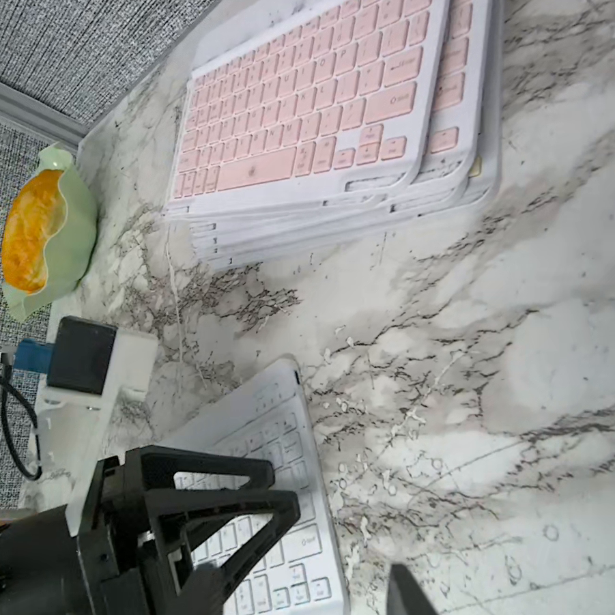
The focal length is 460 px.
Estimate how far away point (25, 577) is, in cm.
20.6
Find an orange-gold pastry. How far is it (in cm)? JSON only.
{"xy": [34, 222], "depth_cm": 55.7}
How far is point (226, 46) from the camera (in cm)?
37.8
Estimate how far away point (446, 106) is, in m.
0.228
